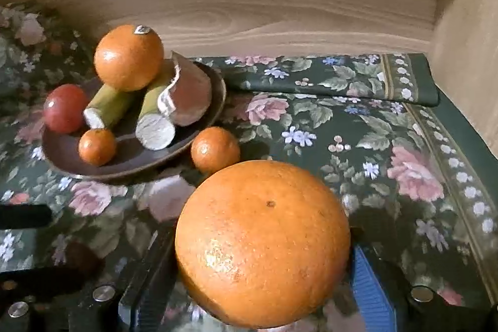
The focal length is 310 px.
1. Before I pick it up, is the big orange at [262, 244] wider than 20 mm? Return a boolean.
true
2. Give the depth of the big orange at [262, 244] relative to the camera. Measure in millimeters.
about 87 mm
